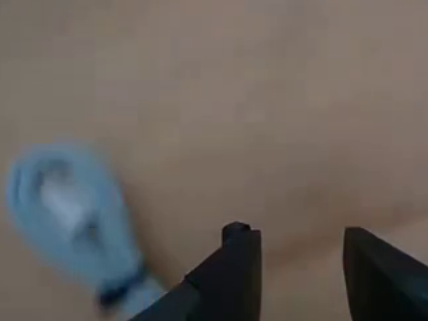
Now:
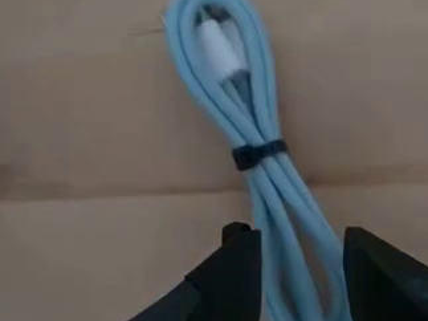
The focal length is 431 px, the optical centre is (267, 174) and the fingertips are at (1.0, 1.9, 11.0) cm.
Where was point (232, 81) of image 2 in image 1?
[83, 232]
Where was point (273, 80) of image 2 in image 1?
[125, 214]
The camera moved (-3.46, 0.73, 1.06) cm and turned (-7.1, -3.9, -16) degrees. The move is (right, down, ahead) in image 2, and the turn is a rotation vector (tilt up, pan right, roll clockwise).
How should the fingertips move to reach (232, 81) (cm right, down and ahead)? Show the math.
Match in image 1: (83, 232)
Lens distortion: small
Without the rotation = (83, 232) rotated by (7.1, 3.9, 16) degrees = (116, 131)
Shift in x = 116 - 232 = -116 px
Pixels from centre = 116 - 267 = -151 px
Depth = (focal length × move right - pixels from centre × move ahead) / shift = (431 × (-3.46) - (-151) × 1.06) / (-116) = (-1491.26 - (-160.06)) / (-116) = -1331.2 / (-116) = 11.5 cm
Right of the camera = (x - centre x) × depth / focal length = (232 - 267) × 11.5 / 431 = -0.9 cm
Down from the camera = (y - centre y) × depth / focal length = (81 - 174) × 11.5 / 431 = -2.5 cm
Offset = (right, down, depth) - fingertips = (-0.9, -2.5, 11.5) - (1.0, 1.9, 11.0) = (-1.9, -4.4, 0.5) cm
Would closing now pinch that exact spot? no
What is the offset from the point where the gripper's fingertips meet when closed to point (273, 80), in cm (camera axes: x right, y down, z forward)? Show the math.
Match in image 1: (125, 214)
Lens distortion: small
Without the rotation = (125, 214) rotated by (7.1, 3.9, 16) degrees = (158, 125)
Shift in x = 158 - 273 = -115 px
Pixels from centre = 158 - 267 = -109 px
Depth = (focal length × move right - pixels from centre × move ahead) / shift = (431 × (-3.46) - (-109) × 1.06) / (-115) = (-1491.26 - (-115.54)) / (-115) = -1375.72 / (-115) = 12.0 cm
Right of the camera = (x - centre x) × depth / focal length = (273 - 267) × 12.0 / 431 = 0.2 cm
Down from the camera = (y - centre y) × depth / focal length = (80 - 174) × 12.0 / 431 = -2.6 cm
Offset = (right, down, depth) - fingertips = (0.2, -2.6, 12.0) - (1.0, 1.9, 11.0) = (-0.8, -4.5, 1.0) cm
Would closing now pinch that exact spot? no
